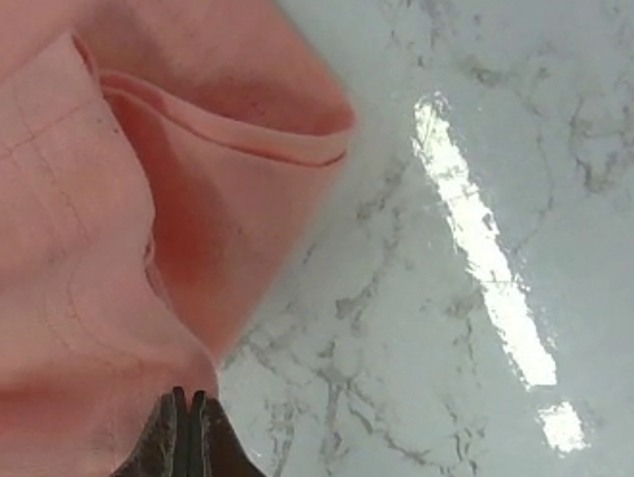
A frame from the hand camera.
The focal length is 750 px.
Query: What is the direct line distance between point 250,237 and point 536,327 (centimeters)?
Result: 7.3 cm
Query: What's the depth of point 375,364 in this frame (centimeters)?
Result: 19.3 cm
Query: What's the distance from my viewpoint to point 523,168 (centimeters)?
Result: 18.1 cm
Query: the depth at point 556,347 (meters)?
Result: 0.191 m
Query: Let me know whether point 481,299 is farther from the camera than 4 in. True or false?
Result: True
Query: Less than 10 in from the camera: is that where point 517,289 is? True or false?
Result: True
